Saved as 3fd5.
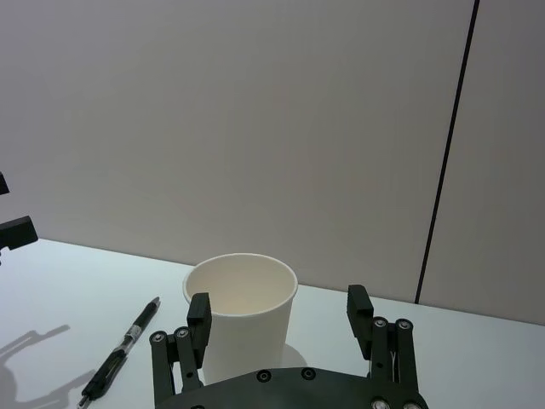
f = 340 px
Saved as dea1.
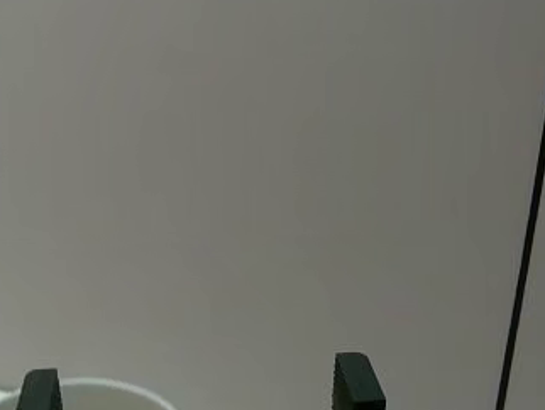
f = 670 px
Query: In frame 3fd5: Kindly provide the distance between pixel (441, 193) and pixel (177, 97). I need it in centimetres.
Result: From pixel (441, 193) to pixel (177, 97) it is 32.5 centimetres.
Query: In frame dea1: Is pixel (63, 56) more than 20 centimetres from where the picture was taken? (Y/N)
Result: Y
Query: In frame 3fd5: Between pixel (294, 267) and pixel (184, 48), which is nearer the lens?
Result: Measured from the camera, the closer of pixel (184, 48) and pixel (294, 267) is pixel (184, 48).
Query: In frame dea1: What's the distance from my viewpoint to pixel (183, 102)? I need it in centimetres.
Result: The camera is separated from pixel (183, 102) by 38.1 centimetres.
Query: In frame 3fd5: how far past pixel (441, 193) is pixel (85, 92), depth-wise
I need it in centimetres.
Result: The depth gap between pixel (441, 193) and the farther pixel (85, 92) is 8.1 centimetres.
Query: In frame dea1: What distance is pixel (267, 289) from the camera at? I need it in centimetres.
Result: Seen from the camera, pixel (267, 289) lies at a depth of 40.4 centimetres.
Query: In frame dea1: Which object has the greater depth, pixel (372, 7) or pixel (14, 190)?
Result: As for pixel (372, 7) and pixel (14, 190), the farther away is pixel (14, 190).
